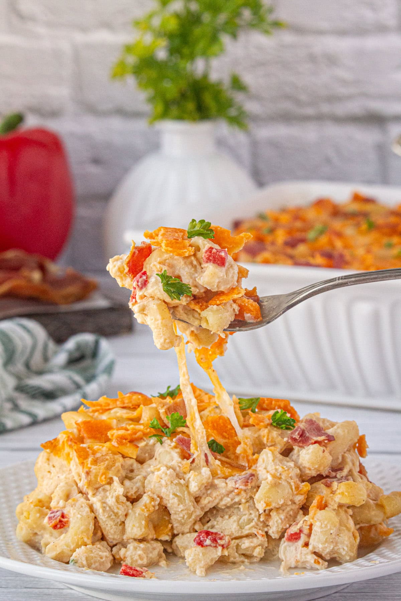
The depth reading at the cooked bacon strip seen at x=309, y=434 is 602 mm.
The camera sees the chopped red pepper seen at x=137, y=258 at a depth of 598 mm.
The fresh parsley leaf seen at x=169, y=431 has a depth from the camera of 610 mm.
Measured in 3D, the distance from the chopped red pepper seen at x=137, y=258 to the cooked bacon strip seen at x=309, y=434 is 117 mm.
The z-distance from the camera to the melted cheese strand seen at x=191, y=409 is 619 mm.
